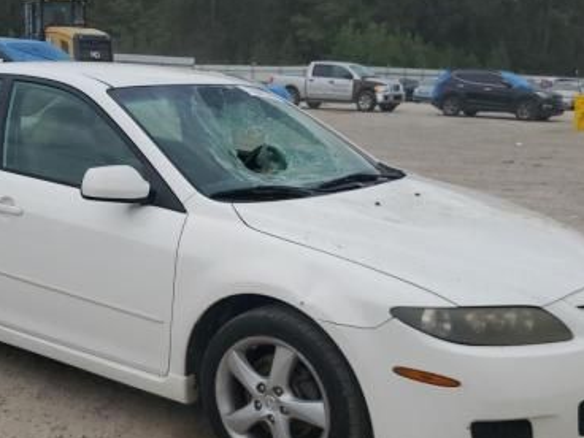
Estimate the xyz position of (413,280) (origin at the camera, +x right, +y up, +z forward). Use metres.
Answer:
(0.41, -0.21, 3.04)

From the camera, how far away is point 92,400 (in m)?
4.04

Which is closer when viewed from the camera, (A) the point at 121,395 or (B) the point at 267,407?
(B) the point at 267,407

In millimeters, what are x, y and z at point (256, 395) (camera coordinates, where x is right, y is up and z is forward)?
(-131, -654, 3267)

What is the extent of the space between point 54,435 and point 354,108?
33.3 metres

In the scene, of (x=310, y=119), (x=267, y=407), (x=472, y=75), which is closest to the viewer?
(x=267, y=407)

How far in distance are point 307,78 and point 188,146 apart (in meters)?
30.8

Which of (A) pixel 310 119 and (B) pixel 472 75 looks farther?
(B) pixel 472 75

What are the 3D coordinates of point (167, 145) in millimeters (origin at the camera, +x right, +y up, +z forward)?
(-523, 309, 3734)

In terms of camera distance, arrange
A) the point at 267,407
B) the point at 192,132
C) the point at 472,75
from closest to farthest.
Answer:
the point at 267,407
the point at 192,132
the point at 472,75

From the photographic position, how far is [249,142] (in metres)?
4.06

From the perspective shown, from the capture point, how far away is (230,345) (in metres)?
3.28

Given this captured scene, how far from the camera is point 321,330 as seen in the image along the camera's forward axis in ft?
10.1

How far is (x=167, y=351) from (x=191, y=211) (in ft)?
1.84

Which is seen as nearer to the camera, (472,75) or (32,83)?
(32,83)

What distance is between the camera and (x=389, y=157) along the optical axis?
639 inches

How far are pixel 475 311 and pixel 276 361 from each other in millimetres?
717

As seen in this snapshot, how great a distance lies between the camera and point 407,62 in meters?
76.6

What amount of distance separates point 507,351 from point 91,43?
81.8ft

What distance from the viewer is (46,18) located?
93.9ft

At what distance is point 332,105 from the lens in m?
36.6

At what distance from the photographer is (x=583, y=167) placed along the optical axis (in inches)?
600

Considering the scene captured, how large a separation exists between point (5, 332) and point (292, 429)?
154 cm
